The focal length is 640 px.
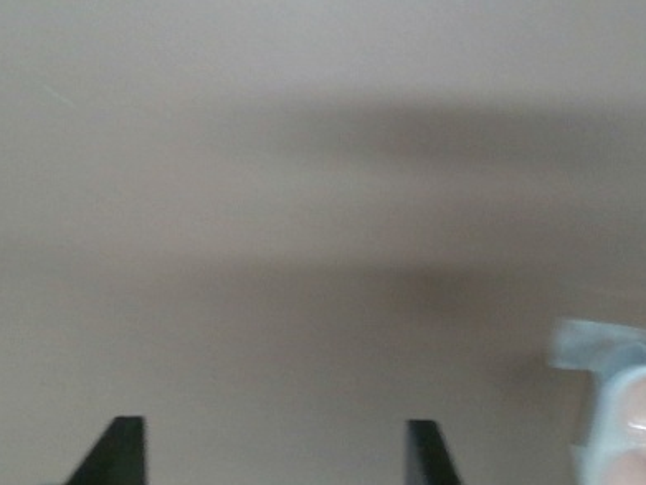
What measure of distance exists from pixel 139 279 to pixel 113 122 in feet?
0.319

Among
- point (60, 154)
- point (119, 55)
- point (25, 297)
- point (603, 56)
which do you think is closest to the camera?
point (603, 56)

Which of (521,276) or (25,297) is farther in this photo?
(25,297)

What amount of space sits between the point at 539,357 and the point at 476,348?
0.037m

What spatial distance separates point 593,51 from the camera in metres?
0.324

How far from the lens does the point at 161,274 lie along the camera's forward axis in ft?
1.287

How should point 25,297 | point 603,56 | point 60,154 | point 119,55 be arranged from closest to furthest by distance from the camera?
point 603,56 < point 119,55 < point 60,154 < point 25,297

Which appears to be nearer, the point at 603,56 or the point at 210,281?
the point at 603,56

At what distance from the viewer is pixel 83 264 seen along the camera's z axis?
1.297ft

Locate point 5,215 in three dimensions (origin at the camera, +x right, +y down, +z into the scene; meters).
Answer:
(-0.195, -0.017, 0.389)

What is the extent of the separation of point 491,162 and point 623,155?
0.069 metres

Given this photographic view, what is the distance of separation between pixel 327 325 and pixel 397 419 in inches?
3.04

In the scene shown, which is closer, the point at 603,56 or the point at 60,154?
the point at 603,56

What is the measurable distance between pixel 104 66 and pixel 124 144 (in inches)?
1.77

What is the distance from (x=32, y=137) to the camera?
0.370 metres

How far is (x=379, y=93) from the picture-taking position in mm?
343

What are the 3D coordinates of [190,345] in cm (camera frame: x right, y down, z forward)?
(-8.3, 6.5, 40.7)

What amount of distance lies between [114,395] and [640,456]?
1.043 ft

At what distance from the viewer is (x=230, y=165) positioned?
14.36 inches

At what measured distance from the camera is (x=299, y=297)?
0.388 m

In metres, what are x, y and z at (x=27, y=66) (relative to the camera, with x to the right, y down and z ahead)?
(-0.169, -0.100, 0.356)

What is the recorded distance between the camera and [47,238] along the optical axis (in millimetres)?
391

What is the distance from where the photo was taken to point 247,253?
0.382 metres
